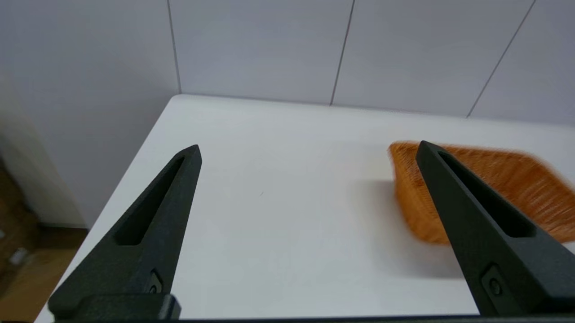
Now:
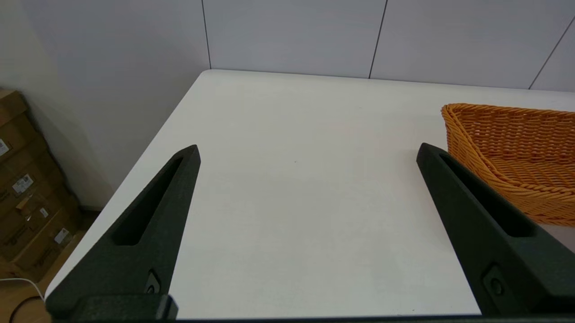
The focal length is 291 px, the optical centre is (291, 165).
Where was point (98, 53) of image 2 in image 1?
[62, 75]
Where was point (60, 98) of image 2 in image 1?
[19, 117]
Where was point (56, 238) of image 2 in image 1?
[12, 259]
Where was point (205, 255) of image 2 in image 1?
[179, 291]
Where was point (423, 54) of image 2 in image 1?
[378, 84]
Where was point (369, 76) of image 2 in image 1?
[331, 102]
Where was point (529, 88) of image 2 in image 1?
[468, 115]
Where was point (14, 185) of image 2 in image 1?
out of view
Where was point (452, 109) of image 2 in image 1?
[397, 148]
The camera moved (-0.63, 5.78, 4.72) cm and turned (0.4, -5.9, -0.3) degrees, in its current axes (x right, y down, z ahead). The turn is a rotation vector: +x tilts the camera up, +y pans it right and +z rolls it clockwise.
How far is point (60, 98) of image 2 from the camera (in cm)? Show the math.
Same point in image 1: (19, 117)
Lens distortion: small
With the camera's turn undone = (19, 117) rotated by (-0.4, 5.9, 0.3) degrees = (71, 122)
Shift in y = 122 − 98 = 24 px
Pixels from centre = 122 − 165 = -43 px
Depth = (focal length × move down − pixels from centre × move ahead) ÷ shift = (291 × 5.78 − (-43) × 4.72) ÷ 24 = (1681.98 − (-202.96)) ÷ 24 = 1884.94 ÷ 24 = 78.5 cm
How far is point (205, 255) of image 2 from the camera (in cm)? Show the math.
Same point in image 1: (179, 291)
Lens distortion: small
With the camera's turn undone = (179, 291) rotated by (-0.4, 5.9, 0.3) degrees = (211, 289)
Shift in y = 289 − 255 = 34 px
Pixels from centre = 289 − 165 = 124 px
Depth = (focal length × move down − pixels from centre × move ahead) ÷ shift = (291 × 5.78 − 124 × 4.72) ÷ 34 = (1681.98 − 585.28) ÷ 34 = 1096.7 ÷ 34 = 32.3 cm
